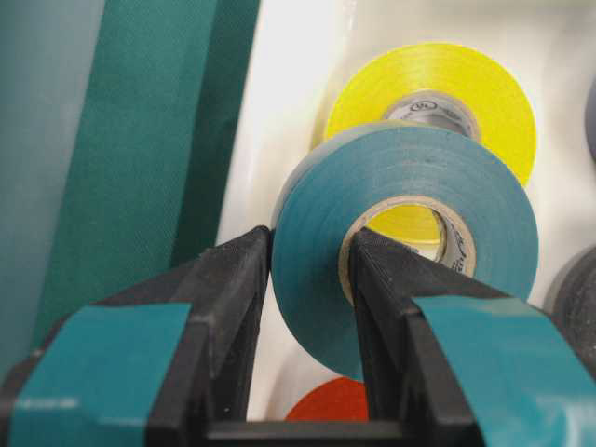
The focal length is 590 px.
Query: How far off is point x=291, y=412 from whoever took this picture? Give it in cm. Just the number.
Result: 20.6
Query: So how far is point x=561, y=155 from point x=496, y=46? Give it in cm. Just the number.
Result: 4.8
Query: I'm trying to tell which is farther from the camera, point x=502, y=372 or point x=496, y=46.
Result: point x=496, y=46
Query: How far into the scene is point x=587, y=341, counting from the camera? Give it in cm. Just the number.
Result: 18.5
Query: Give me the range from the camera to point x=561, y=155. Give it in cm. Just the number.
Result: 21.6
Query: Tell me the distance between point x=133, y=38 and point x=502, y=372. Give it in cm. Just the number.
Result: 23.5
